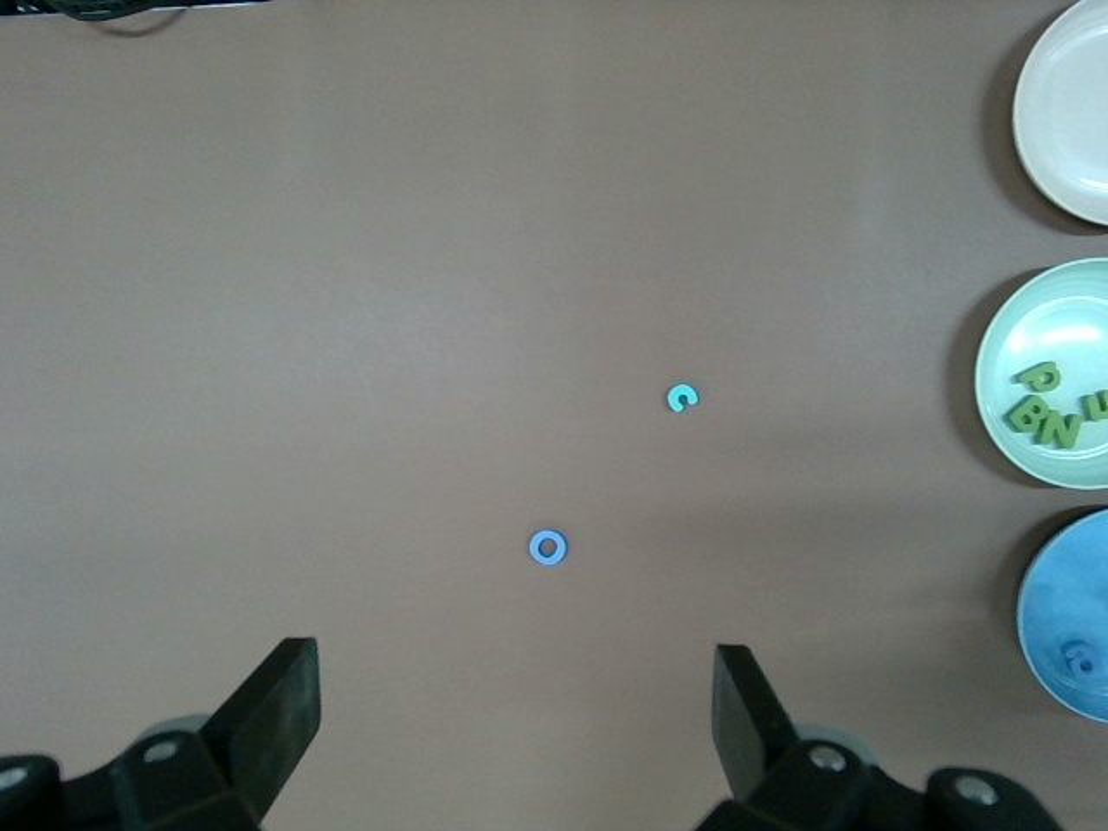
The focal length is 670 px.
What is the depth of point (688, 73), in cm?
59.0
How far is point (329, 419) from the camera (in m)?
0.62
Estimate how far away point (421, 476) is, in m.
0.62
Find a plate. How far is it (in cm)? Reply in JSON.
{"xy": [1041, 381], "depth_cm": 58.5}
